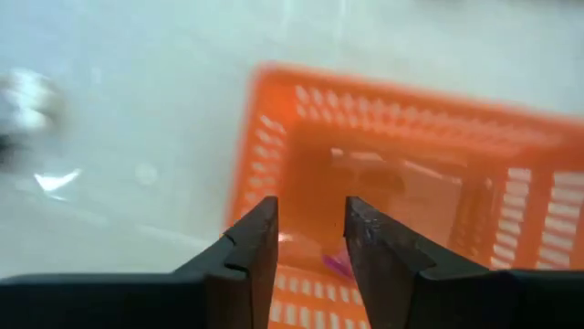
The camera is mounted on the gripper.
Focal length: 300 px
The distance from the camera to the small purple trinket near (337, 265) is 171 millimeters.
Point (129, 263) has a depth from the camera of 180 millimeters.
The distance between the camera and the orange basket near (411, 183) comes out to 171 millimeters.
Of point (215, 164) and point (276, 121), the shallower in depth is point (276, 121).
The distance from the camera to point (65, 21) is 181 millimeters.
